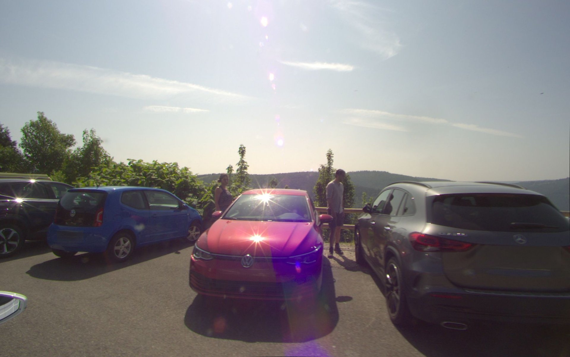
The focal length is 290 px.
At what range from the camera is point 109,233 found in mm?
5494

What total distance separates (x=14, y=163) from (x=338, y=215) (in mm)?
36503

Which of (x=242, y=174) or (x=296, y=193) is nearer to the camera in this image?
(x=296, y=193)

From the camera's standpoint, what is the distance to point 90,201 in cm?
555

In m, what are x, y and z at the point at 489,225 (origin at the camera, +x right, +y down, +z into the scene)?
(1.96, 0.38, 2.80)

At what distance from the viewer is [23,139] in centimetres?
2773

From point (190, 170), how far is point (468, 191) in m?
9.82

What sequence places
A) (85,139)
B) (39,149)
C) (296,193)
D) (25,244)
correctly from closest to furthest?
(296,193) → (25,244) → (85,139) → (39,149)

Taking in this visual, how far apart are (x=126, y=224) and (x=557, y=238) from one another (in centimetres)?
643

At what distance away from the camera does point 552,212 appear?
279 centimetres

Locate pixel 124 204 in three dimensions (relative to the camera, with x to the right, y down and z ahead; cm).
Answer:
(-324, 41, 587)

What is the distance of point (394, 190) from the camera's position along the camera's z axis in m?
4.21

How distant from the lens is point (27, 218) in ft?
21.0

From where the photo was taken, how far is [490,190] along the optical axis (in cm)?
294

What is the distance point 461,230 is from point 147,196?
5.97 metres

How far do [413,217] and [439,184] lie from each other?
30.7 inches

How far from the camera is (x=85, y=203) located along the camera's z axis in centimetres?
567

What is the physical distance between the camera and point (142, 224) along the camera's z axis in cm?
624

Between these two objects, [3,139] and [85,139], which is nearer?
[85,139]

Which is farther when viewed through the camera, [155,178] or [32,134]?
[32,134]

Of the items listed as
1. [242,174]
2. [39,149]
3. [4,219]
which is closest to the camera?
[4,219]

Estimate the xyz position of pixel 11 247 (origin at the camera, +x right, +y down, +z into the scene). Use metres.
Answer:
(-5.76, 1.29, 6.12)

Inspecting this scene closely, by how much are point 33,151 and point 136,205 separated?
29.0 meters
